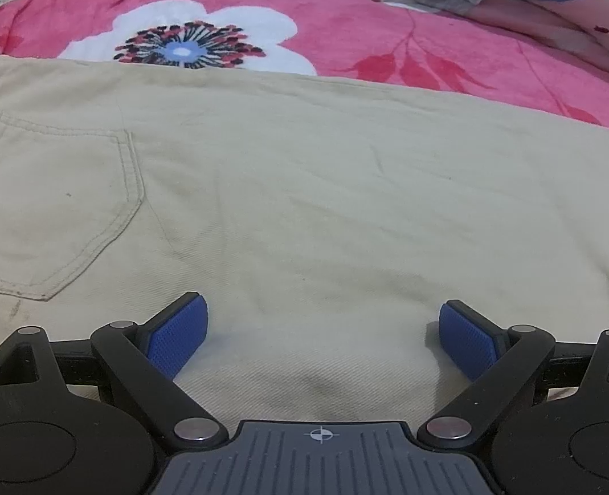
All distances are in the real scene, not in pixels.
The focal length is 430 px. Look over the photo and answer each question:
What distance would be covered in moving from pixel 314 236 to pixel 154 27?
1.030 ft

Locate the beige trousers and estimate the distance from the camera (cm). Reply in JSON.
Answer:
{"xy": [264, 183], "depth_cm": 20.6}

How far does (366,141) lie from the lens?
242 mm

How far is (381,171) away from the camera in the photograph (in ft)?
0.740

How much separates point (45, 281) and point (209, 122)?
13.1 centimetres

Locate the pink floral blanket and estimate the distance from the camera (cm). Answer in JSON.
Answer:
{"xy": [377, 19], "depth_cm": 42.8}

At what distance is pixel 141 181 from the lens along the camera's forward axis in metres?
0.196

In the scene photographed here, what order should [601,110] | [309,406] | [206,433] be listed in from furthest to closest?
[601,110]
[309,406]
[206,433]

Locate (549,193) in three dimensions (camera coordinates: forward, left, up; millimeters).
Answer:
(232, -152, 31)

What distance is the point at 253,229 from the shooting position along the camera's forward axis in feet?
0.608

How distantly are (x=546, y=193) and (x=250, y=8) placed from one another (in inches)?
13.96

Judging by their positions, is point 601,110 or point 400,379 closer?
point 400,379

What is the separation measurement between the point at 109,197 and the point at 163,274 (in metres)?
0.055

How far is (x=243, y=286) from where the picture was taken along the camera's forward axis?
0.539 feet

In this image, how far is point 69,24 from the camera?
1.172 feet

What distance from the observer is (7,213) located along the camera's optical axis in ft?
0.564

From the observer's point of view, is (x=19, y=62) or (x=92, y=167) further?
(x=19, y=62)

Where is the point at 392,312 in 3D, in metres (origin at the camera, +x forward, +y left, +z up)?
(0.163, -0.034, -0.025)

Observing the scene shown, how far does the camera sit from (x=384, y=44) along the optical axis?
1.263ft
